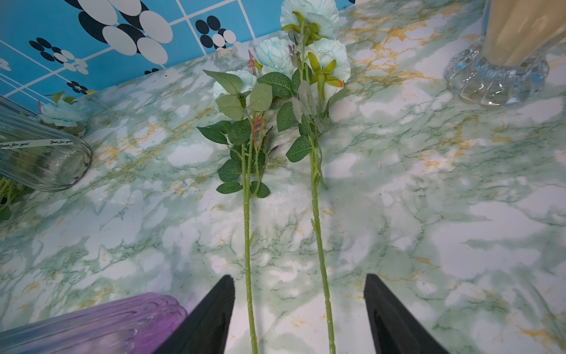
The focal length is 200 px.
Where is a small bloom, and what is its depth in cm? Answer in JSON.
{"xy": [272, 50], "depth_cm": 27.0}
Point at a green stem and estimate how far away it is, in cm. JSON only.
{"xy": [315, 177], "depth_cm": 21.3}
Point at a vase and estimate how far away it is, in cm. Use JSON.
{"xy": [496, 74], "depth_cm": 22.0}
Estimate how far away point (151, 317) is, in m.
0.183
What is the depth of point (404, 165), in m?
0.224
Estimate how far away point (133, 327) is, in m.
0.170
